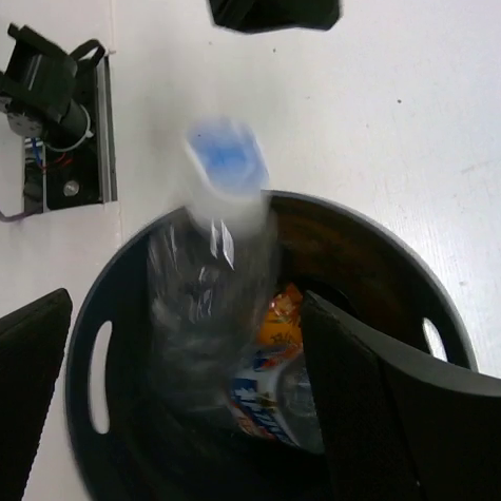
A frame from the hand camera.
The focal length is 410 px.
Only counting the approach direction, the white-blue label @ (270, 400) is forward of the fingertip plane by 17 millimetres.
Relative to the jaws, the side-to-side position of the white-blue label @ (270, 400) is 52 millimetres right.
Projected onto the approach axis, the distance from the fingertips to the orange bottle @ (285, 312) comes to 104 millimetres.
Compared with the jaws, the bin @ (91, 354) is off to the left.
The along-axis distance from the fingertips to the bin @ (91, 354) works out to 18 millimetres.
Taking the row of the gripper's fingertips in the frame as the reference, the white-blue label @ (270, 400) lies below it.
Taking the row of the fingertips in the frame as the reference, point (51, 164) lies above it.
